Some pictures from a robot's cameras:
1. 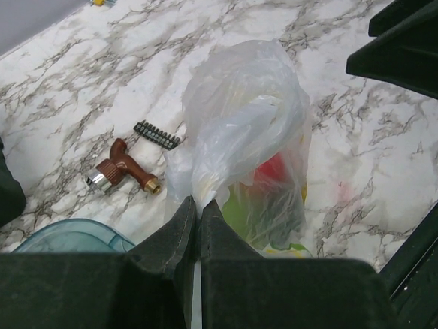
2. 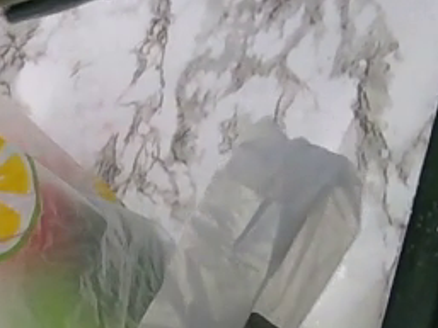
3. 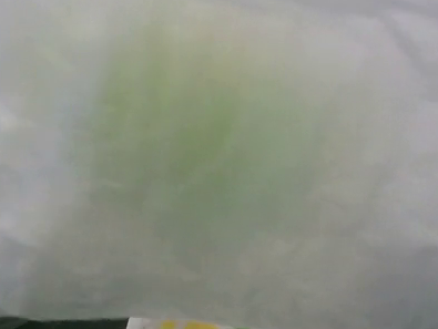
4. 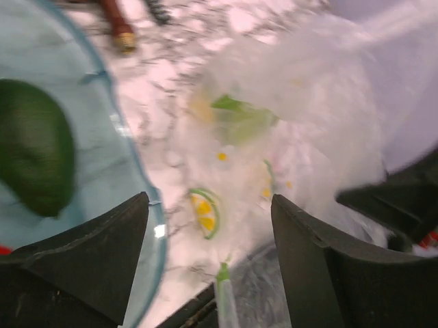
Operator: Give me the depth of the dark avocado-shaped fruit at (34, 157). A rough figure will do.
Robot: 0.18 m
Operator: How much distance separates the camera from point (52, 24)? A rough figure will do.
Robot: 0.25 m
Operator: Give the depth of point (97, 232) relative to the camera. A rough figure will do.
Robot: 0.09 m
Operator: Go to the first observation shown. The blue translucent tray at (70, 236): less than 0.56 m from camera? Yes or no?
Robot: yes
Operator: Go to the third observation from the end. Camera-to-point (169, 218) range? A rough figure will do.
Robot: 0.46 m
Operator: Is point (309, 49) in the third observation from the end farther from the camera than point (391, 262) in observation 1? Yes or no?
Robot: yes
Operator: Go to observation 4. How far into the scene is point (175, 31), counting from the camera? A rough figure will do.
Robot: 0.34 m
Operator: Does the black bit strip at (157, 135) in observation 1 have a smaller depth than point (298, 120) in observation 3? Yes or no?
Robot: no
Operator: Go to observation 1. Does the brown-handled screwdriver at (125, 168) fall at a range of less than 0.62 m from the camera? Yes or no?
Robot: yes
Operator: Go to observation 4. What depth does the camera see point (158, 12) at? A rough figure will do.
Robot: 0.31 m
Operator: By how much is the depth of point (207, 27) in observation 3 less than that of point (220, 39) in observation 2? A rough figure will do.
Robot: 0.31 m
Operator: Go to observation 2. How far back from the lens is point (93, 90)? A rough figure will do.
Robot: 0.51 m
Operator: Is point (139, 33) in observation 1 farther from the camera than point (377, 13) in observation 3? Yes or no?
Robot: yes
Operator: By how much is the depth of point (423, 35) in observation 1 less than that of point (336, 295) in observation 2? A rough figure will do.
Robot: 0.26 m
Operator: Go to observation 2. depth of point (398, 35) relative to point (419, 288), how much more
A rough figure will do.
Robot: 0.06 m
